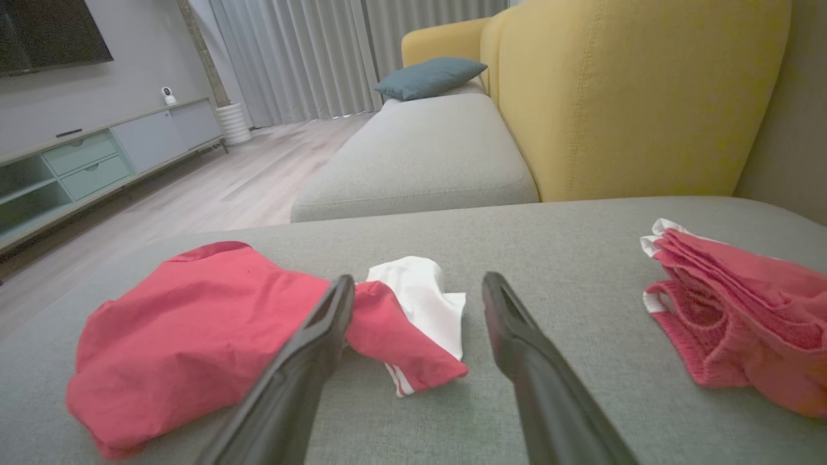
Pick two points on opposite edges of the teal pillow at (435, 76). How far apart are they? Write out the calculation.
Real size ≈ 54.4 cm
Endpoints: (381, 94), (480, 62)
Size in pixels = √((480 − 381)² + (94 − 62)²) = 104 px
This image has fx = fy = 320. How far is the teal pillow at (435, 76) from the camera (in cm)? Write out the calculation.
Depth = focal length × real size ÷ size in pixels = 320 × 54.4 ÷ 104 = 167.4 cm
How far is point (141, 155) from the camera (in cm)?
214.9
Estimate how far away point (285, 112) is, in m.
3.81
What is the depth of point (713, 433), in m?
0.19
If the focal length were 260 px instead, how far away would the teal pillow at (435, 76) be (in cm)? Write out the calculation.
Depth = focal length × real size ÷ size in pixels = 260 × 54.4 ÷ 104 = 136.0 cm
